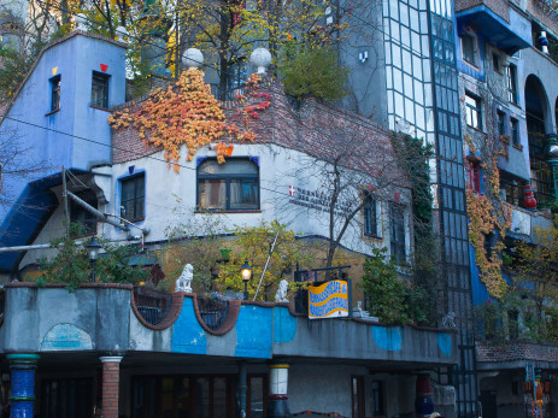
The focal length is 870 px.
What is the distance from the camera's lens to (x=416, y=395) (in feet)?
97.4

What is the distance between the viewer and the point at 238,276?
79.6ft

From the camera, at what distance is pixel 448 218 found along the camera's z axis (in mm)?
32952

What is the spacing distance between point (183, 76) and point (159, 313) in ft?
34.0

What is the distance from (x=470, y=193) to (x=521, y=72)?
9.24 metres

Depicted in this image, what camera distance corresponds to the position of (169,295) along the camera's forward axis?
18.9 m

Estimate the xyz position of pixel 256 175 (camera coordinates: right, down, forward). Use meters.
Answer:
(-0.71, -1.04, 26.65)

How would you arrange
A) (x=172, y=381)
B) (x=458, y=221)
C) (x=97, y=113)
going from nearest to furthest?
(x=172, y=381), (x=97, y=113), (x=458, y=221)

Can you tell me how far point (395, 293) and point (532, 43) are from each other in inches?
730

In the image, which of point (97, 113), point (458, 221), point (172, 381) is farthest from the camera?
point (458, 221)

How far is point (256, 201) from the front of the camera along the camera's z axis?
26354 mm

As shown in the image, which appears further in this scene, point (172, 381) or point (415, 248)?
point (415, 248)

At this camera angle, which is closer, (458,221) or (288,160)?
(288,160)

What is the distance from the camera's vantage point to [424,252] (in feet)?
100

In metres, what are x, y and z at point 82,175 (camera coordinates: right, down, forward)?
(-6.47, -1.11, 28.38)

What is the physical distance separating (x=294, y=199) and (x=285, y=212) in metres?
0.60

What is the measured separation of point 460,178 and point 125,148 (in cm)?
1357

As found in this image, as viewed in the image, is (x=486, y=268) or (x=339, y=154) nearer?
(x=339, y=154)

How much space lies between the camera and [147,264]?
2553cm

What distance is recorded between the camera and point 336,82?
1147 inches

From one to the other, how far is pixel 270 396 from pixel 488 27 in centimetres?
2205

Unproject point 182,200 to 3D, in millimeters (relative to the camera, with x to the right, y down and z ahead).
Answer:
(-2916, -260, 26177)

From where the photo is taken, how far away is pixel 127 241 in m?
26.9
